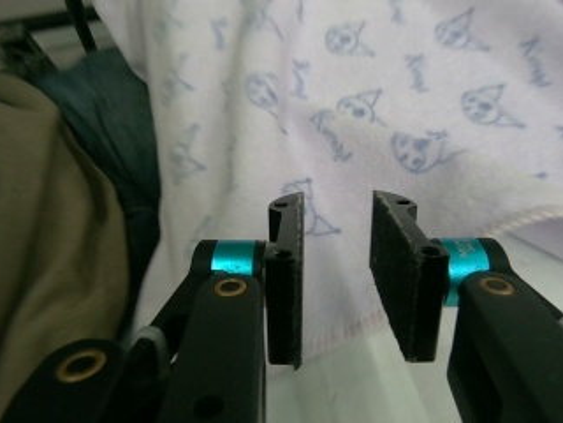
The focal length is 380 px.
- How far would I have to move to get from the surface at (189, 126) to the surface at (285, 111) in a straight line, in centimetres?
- 5 cm.
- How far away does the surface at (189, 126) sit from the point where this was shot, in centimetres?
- 19 cm.
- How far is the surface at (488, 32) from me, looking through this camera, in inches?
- 8 in.
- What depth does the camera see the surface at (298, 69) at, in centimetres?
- 19 cm.
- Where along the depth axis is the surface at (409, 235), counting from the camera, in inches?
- 3 in.
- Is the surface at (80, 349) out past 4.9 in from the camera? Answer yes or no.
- No.
